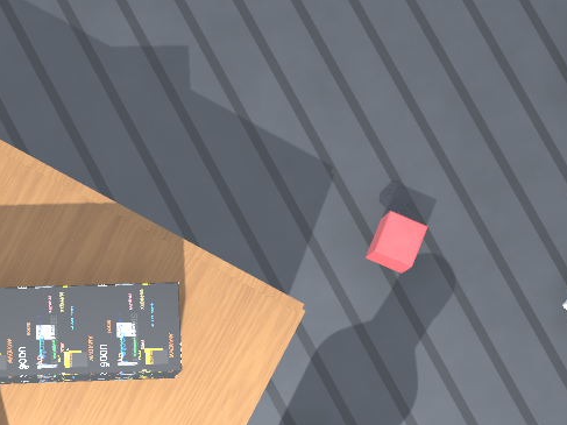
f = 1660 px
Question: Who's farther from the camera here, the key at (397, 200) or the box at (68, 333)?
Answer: key

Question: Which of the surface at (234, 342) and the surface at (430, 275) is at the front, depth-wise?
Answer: surface at (234, 342)

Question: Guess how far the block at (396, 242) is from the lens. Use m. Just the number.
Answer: 1.49

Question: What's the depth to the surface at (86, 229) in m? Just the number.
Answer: 1.30

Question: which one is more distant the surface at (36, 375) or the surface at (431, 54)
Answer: surface at (431, 54)

